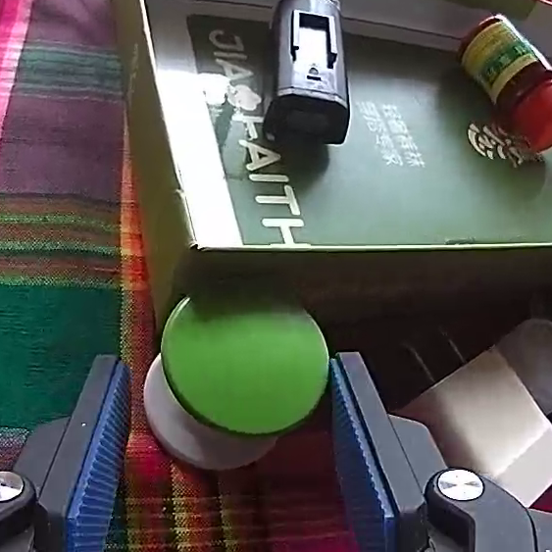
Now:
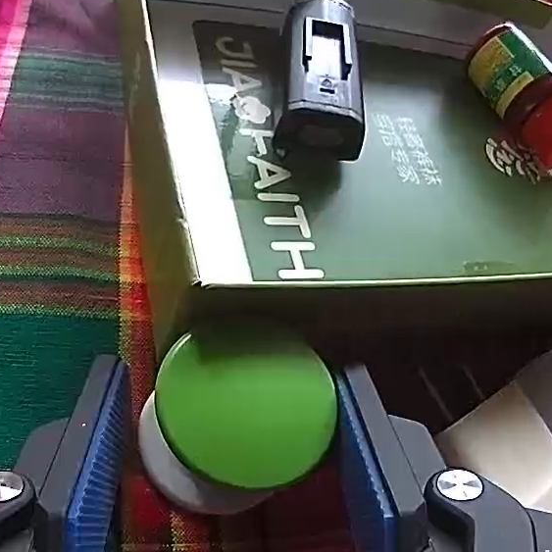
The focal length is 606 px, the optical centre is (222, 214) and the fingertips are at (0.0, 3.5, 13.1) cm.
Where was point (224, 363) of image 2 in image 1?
[221, 322]
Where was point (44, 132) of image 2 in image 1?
[47, 119]
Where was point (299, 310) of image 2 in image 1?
[290, 274]
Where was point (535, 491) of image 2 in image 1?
[515, 450]
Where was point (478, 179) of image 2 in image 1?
[461, 162]
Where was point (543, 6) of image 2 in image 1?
out of view
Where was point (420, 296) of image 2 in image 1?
[404, 263]
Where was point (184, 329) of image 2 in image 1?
[183, 293]
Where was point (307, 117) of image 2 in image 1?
[294, 103]
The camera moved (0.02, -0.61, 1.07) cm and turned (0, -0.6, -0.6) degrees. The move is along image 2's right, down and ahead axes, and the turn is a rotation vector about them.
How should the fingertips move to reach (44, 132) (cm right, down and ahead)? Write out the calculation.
Match in image 1: (47, 119)
Lens distortion: too large to triangulate
Depth by eye: about 16.7 cm
Right of the camera: about -5.1 cm
Down from the camera: about -2.3 cm
From the fingertips = (right, down, depth) - fingertips = (-5.1, -2.3, 16.7) - (0.0, 3.5, 13.1) = (-5.1, -5.8, 3.6) cm
Would the fingertips close on that exact spot? no
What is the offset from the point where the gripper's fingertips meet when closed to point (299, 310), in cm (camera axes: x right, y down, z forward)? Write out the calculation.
Match in image 1: (290, 274)
Lens distortion: small
Without the rotation = (290, 274) rotated by (0, 0.6, 0.6) degrees = (296, 275)
Disparity in y = 275 - 310 = -35 px
Pixels from centre = 275 - 214 = 61 px
Depth = (focal length * move down - pixels from centre * move ahead) / disparity = (606 * (-0.61) - 61 * 1.07) / (-35) = (-369.66 - 65.27) / (-35) = -434.93 / (-35) = 12.4 cm
Right of the camera = (x - centre x) * depth / focal length = (299 - 222) * 12.4 / 606 = 1.6 cm
Down from the camera = (y - centre y) * depth / focal length = (310 - 214) * 12.4 / 606 = 2.0 cm
From the fingertips = (right, down, depth) - fingertips = (1.6, 2.0, 12.4) - (0.0, 3.5, 13.1) = (1.6, -1.5, -0.7) cm
Would the fingertips close on that exact spot? maybe
